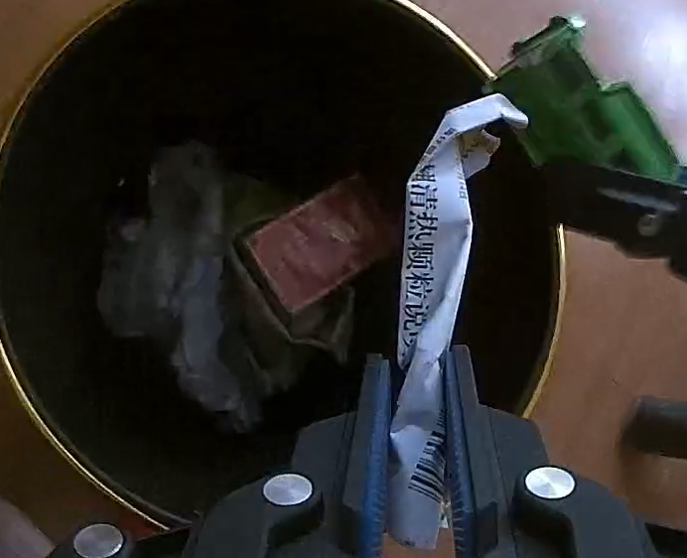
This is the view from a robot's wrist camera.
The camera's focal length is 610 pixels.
Q1. The spot at 306,505 closer than 200 mm to the lens? Return a boolean.
A1. True

Q2. Based on this photo, what's the distance between the spot at 549,248 and the spot at 331,533? Measure in millimeters.
A2. 223 mm

Q3. How far does the spot at 34,443 lie from the point of view of this shot? Measure in millimeters.
A3. 447 mm

Q4. I need to know which of the spot at 268,533 and the spot at 549,248 is farther from the camera.
A4. The spot at 549,248

Q5. is the spot at 142,271 more distant from the lens than the spot at 331,533
Return a boolean.
A5. True

Q6. Tell me the distance from the viewpoint to the spot at 628,273. Measure in millimeters.
A6. 657 mm

